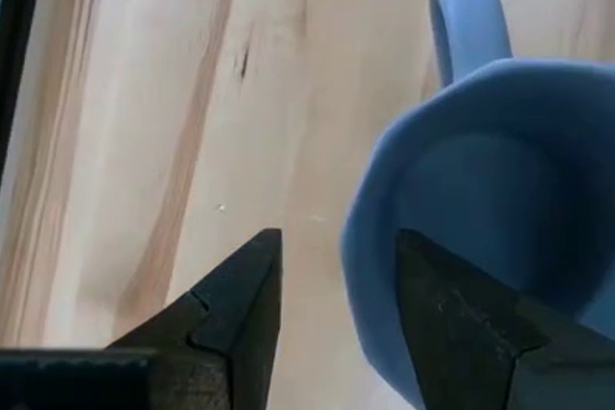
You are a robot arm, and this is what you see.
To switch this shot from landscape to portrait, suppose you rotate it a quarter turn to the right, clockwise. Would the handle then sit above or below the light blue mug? Above.
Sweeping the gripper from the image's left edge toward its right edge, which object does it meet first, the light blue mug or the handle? The handle.
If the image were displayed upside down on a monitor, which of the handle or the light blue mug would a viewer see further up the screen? The light blue mug.
